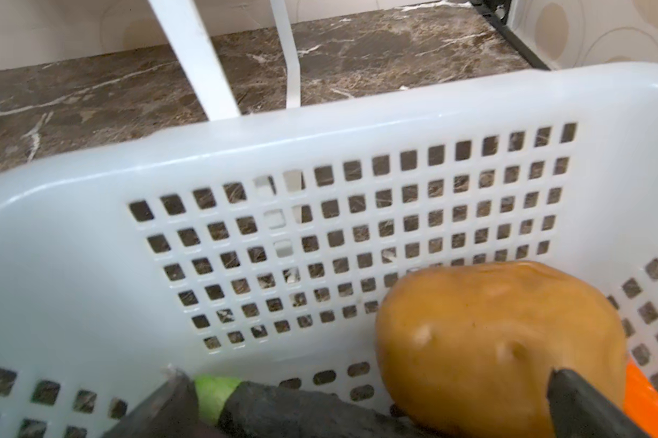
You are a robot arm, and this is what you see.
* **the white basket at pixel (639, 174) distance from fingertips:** 5 inches
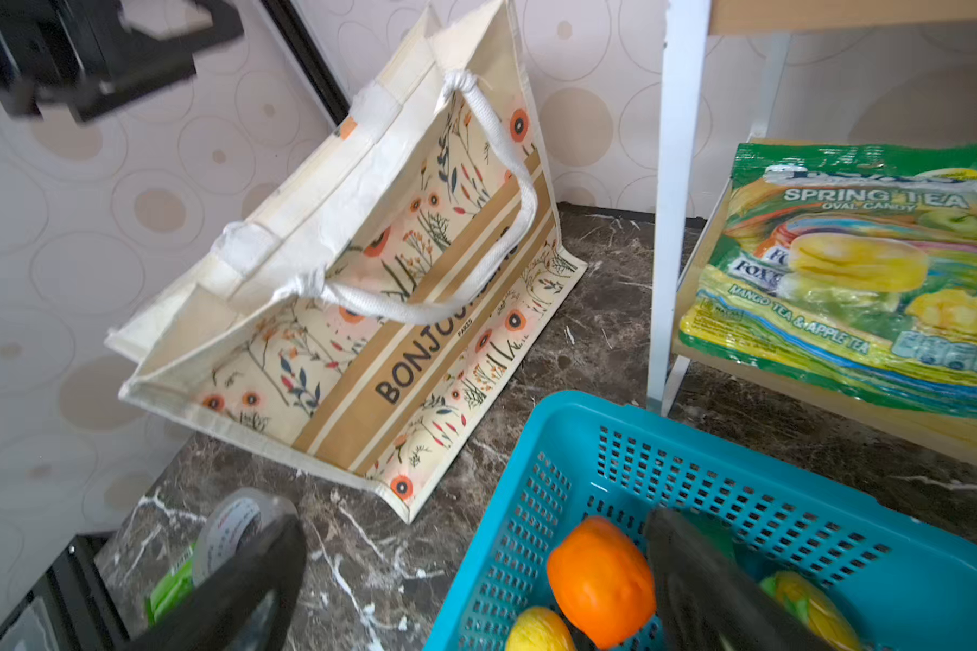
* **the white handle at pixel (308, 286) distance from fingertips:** 7 inches
